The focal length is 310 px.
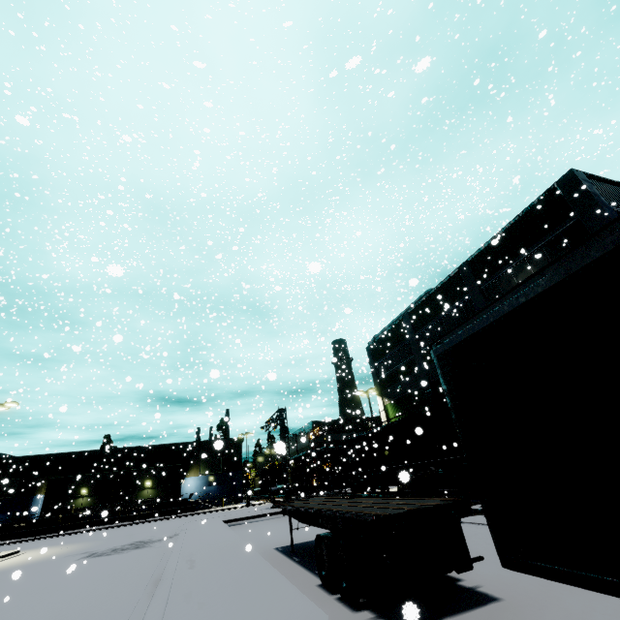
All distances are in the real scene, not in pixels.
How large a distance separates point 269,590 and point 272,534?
1282 centimetres

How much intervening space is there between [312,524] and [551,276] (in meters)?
10.7

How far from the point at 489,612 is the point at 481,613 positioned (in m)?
0.14

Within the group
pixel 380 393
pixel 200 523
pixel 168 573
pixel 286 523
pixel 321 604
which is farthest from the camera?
pixel 380 393

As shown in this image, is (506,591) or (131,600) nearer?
(506,591)

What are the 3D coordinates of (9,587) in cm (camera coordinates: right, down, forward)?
(-1142, 1054, 1177)

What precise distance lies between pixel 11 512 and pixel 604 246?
7021 centimetres

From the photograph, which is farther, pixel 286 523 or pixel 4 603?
pixel 286 523

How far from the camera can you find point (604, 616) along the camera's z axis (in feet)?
15.5

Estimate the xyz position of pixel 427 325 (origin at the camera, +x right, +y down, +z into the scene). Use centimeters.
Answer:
(1044, 133, 2748)

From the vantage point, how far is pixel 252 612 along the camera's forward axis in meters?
5.36

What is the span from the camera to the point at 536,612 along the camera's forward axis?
5105mm

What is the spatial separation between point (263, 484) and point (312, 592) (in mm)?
67287

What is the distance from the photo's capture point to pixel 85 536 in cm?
3125

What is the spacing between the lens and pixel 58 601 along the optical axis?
8.95 meters

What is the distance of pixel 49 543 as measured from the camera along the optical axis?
28.1 meters

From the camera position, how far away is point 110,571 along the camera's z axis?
480 inches

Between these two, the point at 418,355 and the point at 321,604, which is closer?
the point at 321,604

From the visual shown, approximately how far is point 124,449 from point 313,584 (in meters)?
57.2

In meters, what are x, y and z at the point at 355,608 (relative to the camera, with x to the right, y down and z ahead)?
(0.90, 6.00, 6.22)

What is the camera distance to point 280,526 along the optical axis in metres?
20.0

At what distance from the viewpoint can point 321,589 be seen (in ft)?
24.8

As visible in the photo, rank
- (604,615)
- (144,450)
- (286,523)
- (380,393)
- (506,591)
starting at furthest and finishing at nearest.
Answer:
(144,450), (380,393), (286,523), (506,591), (604,615)
